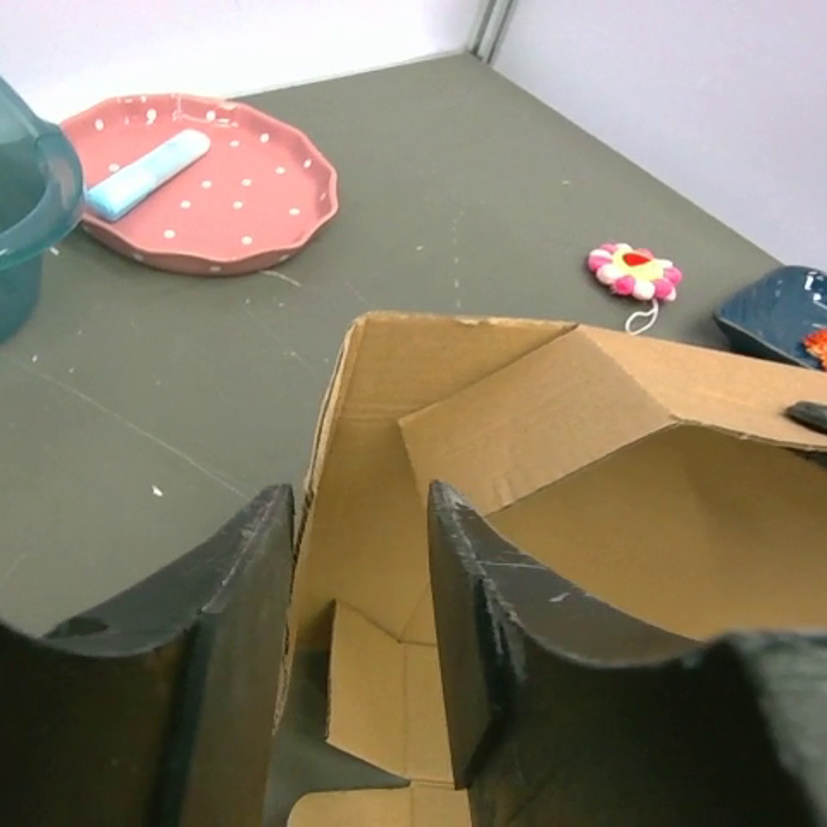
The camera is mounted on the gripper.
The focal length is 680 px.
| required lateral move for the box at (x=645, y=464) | right |
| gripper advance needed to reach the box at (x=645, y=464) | 5.3 centimeters |
